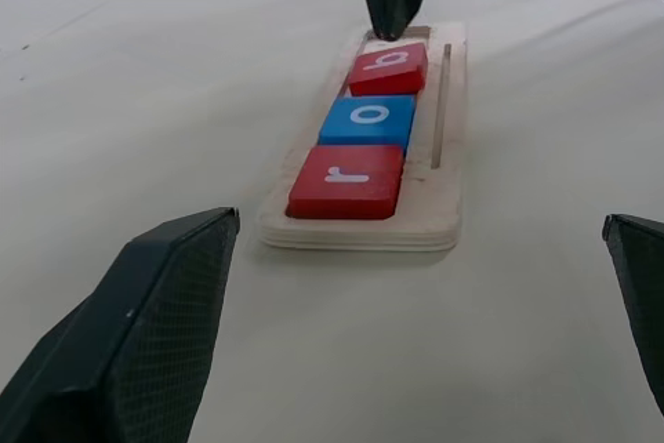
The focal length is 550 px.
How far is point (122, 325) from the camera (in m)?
0.061
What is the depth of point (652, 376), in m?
0.086
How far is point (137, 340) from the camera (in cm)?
6.2
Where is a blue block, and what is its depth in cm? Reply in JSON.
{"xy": [363, 120], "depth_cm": 21.6}
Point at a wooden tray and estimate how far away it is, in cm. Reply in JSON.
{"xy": [425, 224], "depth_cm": 17.2}
